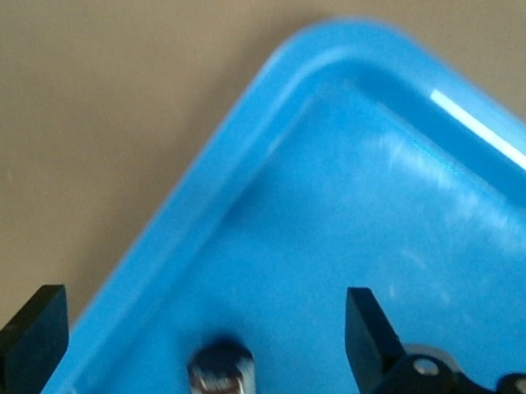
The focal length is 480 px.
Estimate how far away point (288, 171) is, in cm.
20.8
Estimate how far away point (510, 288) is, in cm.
20.6
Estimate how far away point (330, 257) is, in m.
0.211
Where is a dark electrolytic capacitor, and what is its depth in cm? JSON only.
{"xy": [223, 366], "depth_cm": 20.0}
